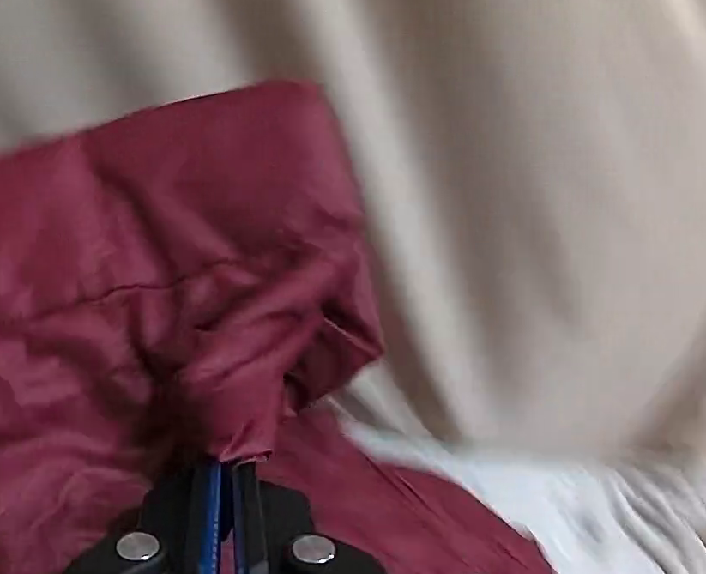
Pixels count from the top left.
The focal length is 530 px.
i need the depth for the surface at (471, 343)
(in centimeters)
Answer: 41.2 cm
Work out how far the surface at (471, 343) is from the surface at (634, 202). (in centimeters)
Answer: 17.2 cm
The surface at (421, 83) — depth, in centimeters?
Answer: 26.0 cm
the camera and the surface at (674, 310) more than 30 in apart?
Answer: no
